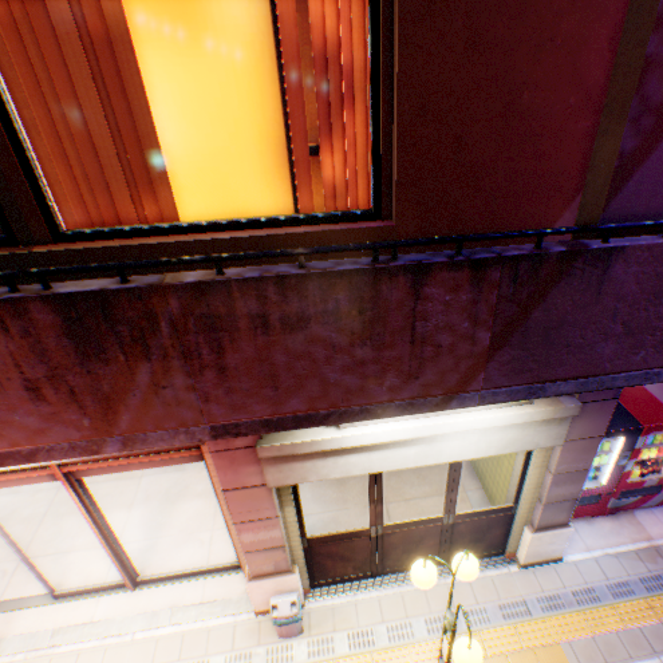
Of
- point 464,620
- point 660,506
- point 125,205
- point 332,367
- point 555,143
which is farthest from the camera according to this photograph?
point 660,506

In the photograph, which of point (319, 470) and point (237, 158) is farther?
point (319, 470)

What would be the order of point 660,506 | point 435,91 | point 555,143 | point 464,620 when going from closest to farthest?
1. point 435,91
2. point 555,143
3. point 464,620
4. point 660,506

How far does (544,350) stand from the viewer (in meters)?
3.00

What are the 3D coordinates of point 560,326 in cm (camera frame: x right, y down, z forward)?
(162, -3, 291)

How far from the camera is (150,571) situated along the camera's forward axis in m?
6.69

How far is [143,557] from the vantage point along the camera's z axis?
6.90 metres

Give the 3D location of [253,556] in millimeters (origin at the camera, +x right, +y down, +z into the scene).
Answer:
(-970, 2869, 5303)

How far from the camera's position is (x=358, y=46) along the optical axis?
3519 millimetres

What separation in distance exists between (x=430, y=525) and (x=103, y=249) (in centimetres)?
507

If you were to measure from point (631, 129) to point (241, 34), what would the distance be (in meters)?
2.95

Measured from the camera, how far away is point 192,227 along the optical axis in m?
3.84

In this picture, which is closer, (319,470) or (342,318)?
(342,318)

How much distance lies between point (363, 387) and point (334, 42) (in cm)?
265

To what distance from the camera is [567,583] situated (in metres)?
5.80

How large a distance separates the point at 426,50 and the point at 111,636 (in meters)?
7.76

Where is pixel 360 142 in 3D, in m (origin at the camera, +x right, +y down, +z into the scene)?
(0.28, -1.60, 3.84)

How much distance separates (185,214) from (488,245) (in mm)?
2863

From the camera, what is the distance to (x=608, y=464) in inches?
243

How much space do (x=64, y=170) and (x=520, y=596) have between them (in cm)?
735

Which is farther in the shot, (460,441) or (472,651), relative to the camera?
(460,441)

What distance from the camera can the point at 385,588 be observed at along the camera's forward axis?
19.8ft

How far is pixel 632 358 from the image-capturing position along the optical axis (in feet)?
10.2
